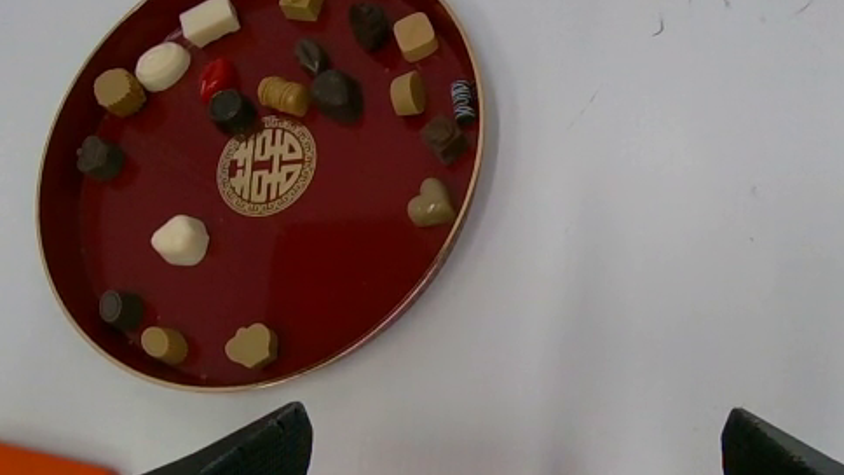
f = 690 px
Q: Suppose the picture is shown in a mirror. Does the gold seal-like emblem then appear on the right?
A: Yes.
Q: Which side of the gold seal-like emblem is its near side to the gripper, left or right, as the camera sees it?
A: Right.
